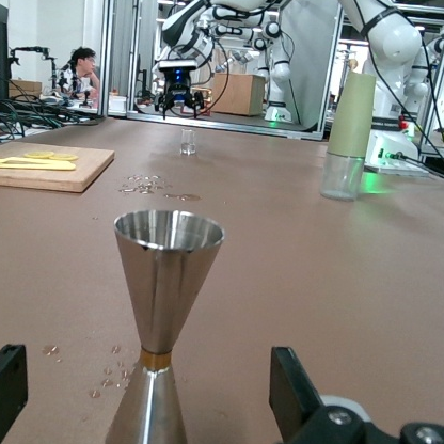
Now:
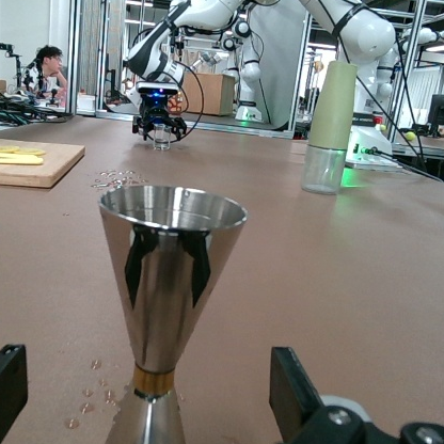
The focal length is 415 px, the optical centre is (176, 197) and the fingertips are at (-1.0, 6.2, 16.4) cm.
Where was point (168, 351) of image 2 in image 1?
[165, 337]
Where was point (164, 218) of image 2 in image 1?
[164, 235]
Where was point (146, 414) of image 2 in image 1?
[149, 385]
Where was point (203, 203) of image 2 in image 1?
[194, 224]
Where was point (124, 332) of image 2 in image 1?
[134, 324]
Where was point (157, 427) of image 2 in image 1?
[157, 395]
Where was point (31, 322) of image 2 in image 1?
[64, 313]
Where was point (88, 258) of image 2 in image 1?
[113, 259]
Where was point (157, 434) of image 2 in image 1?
[157, 400]
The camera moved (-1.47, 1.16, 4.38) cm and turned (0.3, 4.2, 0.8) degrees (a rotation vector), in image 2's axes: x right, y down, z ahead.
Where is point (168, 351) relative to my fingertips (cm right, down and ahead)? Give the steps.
In image 1: (165, 337)
Lens distortion: small
With the camera's turn undone = (165, 337) rotated by (-0.3, -4.2, -0.8) degrees = (136, 340)
Shift in x = 136 - 168 = -32 px
Pixels from centre = 136 - 176 = -40 px
Depth = (focal length * move right - pixels from centre * move ahead) / shift = (415 * (-1.47) - (-40) * 4.38) / (-32) = (-610.05 - (-175.2)) / (-32) = -434.85 / (-32) = 13.6 cm
Right of the camera = (x - centre x) * depth / focal length = (168 - 176) * 13.6 / 415 = -0.3 cm
Down from the camera = (y - centre y) * depth / focal length = (351 - 197) * 13.6 / 415 = 5.0 cm
From the fingertips = (right, down, depth) - fingertips = (-0.3, 5.0, 13.6) - (-1.0, 6.2, 16.4) = (0.7, -1.2, -2.8) cm
Is that point where the fingertips would close? maybe
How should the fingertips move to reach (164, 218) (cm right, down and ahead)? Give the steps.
In image 1: (164, 235)
Lens distortion: small
With the camera's turn undone = (164, 235) rotated by (-0.3, -4.2, -0.8) degrees = (134, 238)
Shift in x = 134 - 164 = -30 px
Pixels from centre = 134 - 176 = -42 px
Depth = (focal length * move right - pixels from centre * move ahead) / shift = (415 * (-1.47) - (-42) * 4.38) / (-30) = (-610.05 - (-183.96)) / (-30) = -426.09 / (-30) = 14.2 cm
Right of the camera = (x - centre x) * depth / focal length = (164 - 176) * 14.2 / 415 = -0.4 cm
Down from the camera = (y - centre y) * depth / focal length = (218 - 197) * 14.2 / 415 = 0.7 cm
From the fingertips = (right, down, depth) - fingertips = (-0.4, 0.7, 14.2) - (-1.0, 6.2, 16.4) = (0.6, -5.5, -2.2) cm
Is that point where the fingertips would close? no
